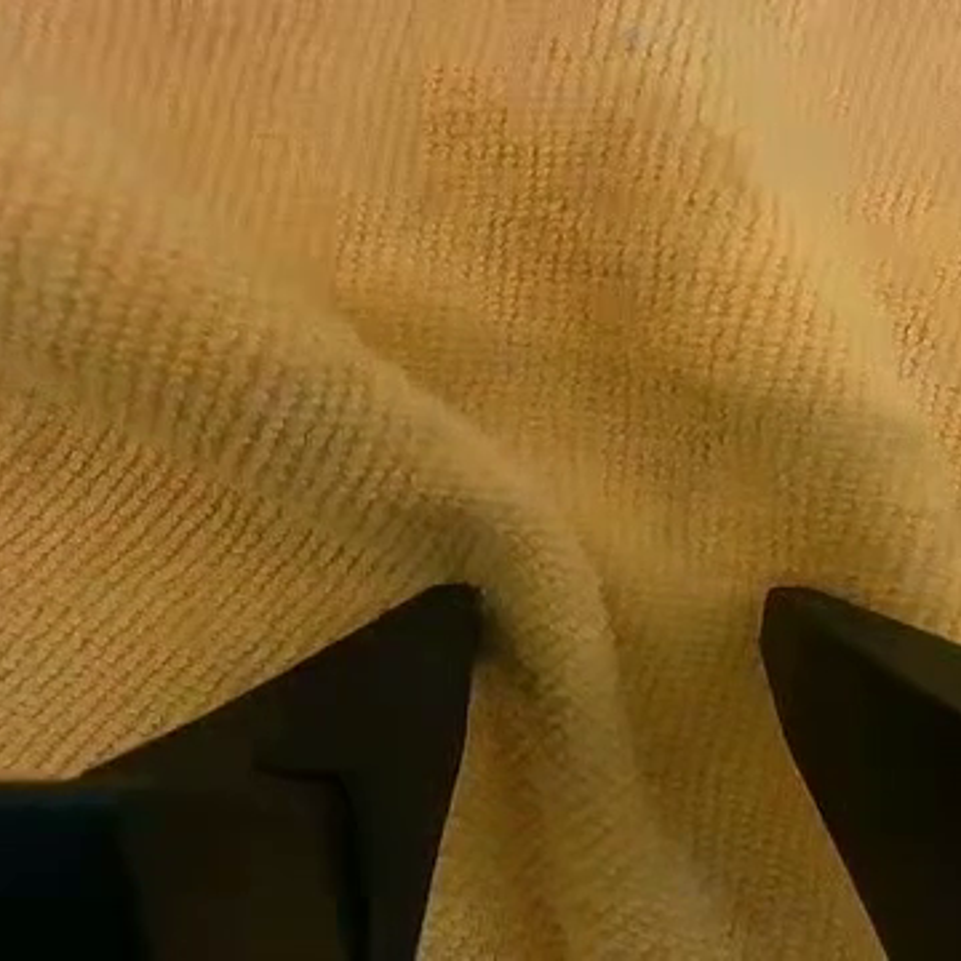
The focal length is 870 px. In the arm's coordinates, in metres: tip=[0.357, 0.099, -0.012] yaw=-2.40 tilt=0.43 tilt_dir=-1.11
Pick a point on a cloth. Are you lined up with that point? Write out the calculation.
Cloth: pixel (628, 310)
Where the gripper would land: (592, 628)
Error right in the image ≈ 0.004 m
Error up in the image ≈ 0.040 m
Image right, in the arm's axes = (cos(yaw), sin(yaw)) = (cos(-2.40), sin(-2.40)) = (-0.737, -0.675)
Image up, in the arm's axes = (-sin(yaw), cos(yaw)) = (0.675, -0.737)
Move = error right × image right + error up × image up = 0.004 × (-0.737, -0.675) + 0.040 × (0.675, -0.737) = (0.024, -0.032) m
Target = tip + move = (0.357, 0.099) + (0.024, -0.032) = (0.381, 0.067) m
Length of the move = √(0.024² + (-0.032)²) = 0.040 m
Lined up (within 0.02 m)? 0.040 ≥ 0.02, so no
